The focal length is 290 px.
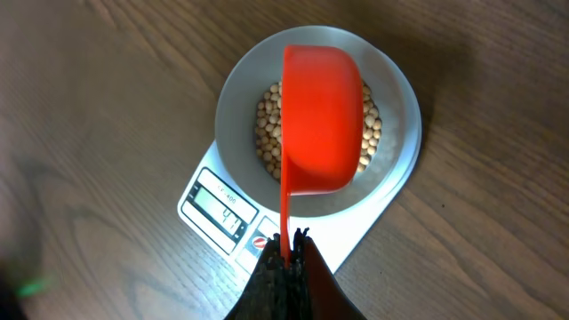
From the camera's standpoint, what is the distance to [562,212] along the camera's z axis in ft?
0.68

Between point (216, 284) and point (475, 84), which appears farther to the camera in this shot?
point (216, 284)

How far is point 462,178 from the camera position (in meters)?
0.23

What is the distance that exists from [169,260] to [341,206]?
0.711 ft

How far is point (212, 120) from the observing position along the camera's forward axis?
0.29 metres

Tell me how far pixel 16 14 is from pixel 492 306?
0.62 metres

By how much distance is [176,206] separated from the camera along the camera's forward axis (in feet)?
0.99

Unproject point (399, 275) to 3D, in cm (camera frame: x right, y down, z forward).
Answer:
(9.7, 9.6, 23.7)

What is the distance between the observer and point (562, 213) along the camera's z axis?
20.7cm

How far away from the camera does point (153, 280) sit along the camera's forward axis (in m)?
0.31

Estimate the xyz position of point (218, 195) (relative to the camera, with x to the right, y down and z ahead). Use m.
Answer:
(-0.058, 0.034, 0.265)

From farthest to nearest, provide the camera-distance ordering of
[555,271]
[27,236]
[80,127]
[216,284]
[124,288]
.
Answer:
[27,236], [80,127], [124,288], [216,284], [555,271]

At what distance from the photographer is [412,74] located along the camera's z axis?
238 mm

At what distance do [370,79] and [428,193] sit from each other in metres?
0.11

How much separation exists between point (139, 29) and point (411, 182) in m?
0.33

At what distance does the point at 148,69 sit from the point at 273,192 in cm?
21.9

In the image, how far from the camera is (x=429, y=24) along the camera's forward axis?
0.772 ft

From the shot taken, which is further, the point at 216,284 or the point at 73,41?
the point at 73,41

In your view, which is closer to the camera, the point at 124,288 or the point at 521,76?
the point at 521,76

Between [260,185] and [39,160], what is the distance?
336 millimetres

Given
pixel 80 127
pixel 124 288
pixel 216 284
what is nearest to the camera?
pixel 216 284

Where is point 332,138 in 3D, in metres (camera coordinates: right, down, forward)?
(0.016, -0.007, 0.093)

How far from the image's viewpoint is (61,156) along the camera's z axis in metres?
0.35
